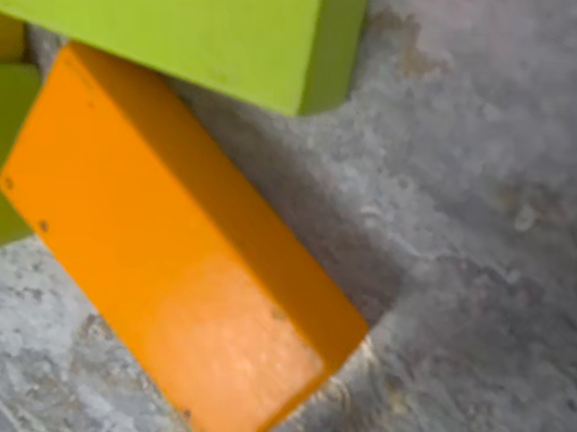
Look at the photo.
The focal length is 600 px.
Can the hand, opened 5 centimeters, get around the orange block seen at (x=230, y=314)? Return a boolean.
true
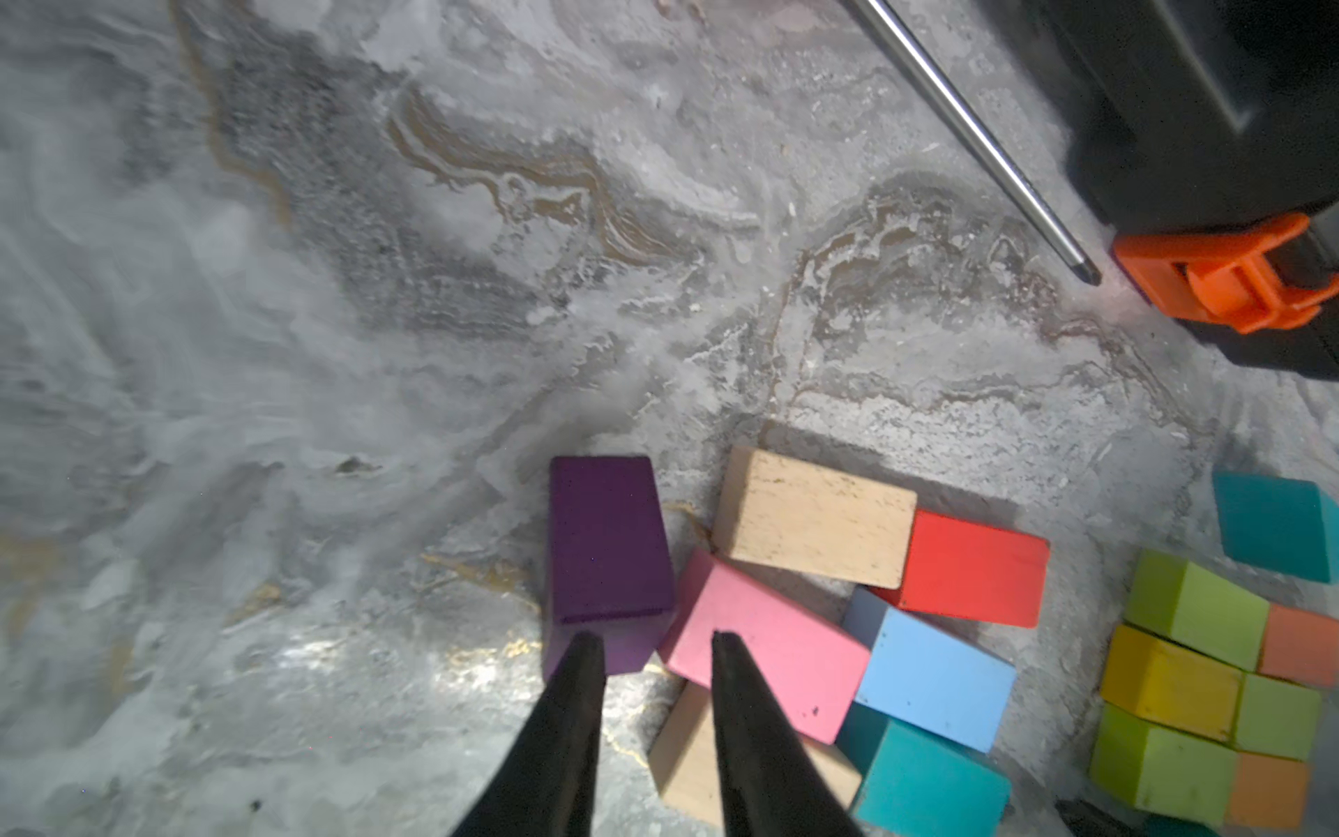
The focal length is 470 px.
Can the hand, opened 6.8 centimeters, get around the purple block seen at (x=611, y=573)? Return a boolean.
true
